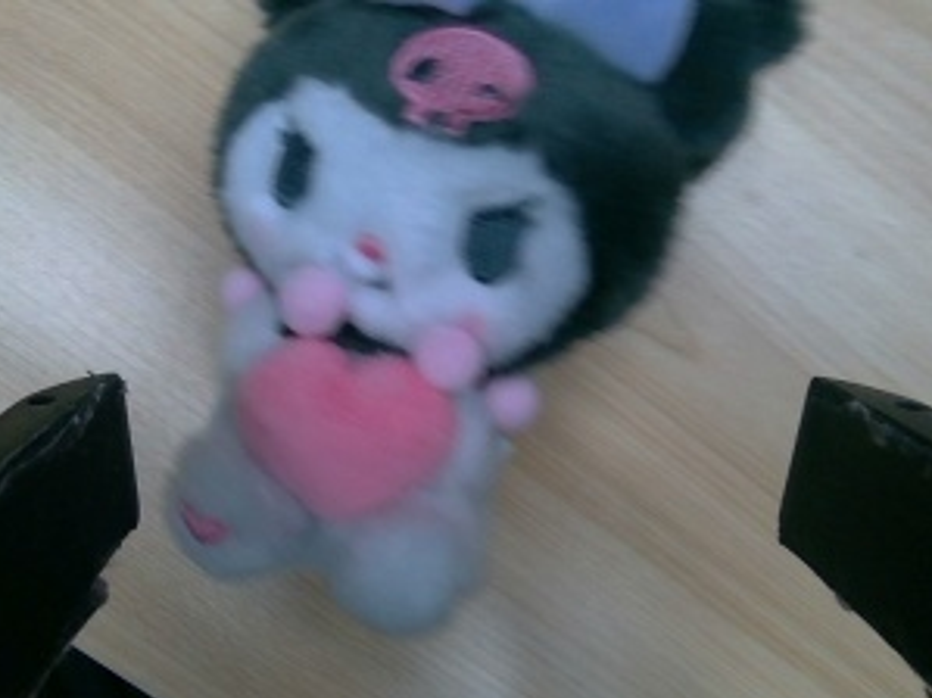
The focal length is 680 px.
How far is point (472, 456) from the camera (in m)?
0.10
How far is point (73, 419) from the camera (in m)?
0.08
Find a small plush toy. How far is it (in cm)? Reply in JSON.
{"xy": [466, 148], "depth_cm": 9.0}
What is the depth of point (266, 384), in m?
0.10
